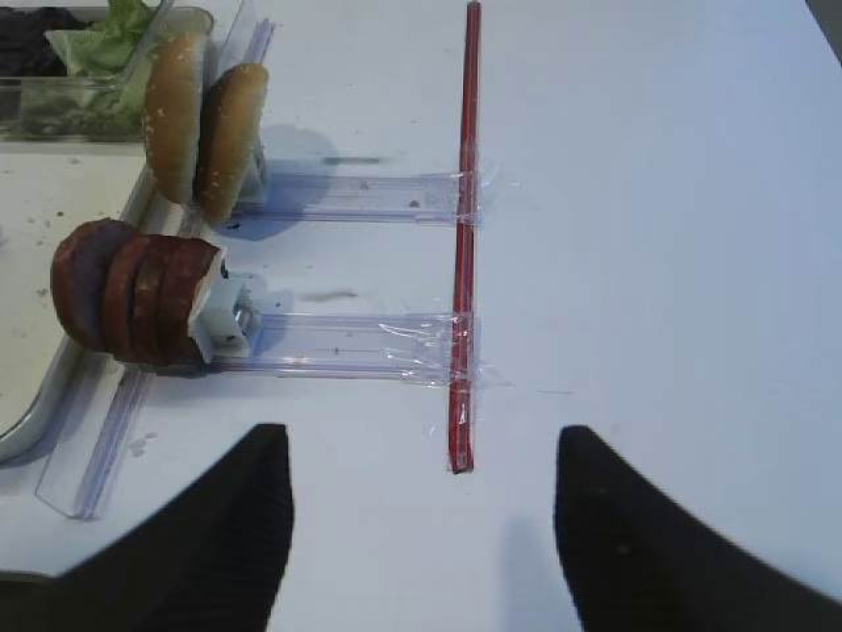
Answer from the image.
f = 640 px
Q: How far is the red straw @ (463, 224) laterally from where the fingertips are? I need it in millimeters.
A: right 24 mm
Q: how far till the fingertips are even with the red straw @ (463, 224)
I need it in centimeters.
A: 25.5 cm
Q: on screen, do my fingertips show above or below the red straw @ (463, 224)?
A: below
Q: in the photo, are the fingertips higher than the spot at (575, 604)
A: yes
